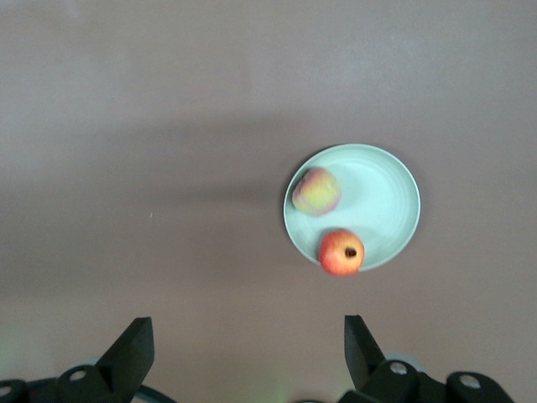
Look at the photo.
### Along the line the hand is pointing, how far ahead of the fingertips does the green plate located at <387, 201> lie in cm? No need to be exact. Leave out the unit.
38

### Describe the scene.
A pale mint plate sits on a plain greyish-brown surface with two pieces of fruit on it. One looks like a peach and the other like a red apple or pomegranate, resting near the plate's edge. Two black gripper fingers reach in from the bottom of the view.

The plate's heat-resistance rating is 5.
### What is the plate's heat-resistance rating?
The plate's heat-resistance rating is 5.

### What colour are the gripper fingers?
Black

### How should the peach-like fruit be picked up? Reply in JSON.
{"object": "peach-like fruit", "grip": "gentle, around its sides", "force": "low", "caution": "avoid squeezing or tipping the plate"}

